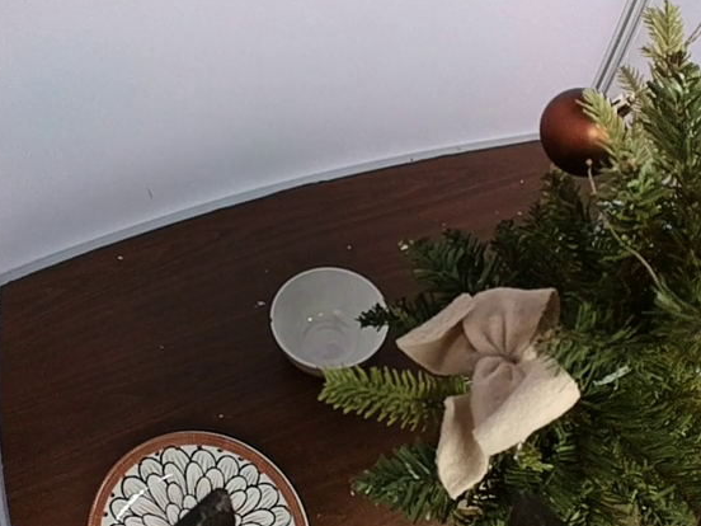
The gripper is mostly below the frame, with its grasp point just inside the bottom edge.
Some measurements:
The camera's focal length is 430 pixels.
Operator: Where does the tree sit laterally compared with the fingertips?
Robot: Right 3.7 inches
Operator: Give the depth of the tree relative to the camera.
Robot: ~4.7 inches
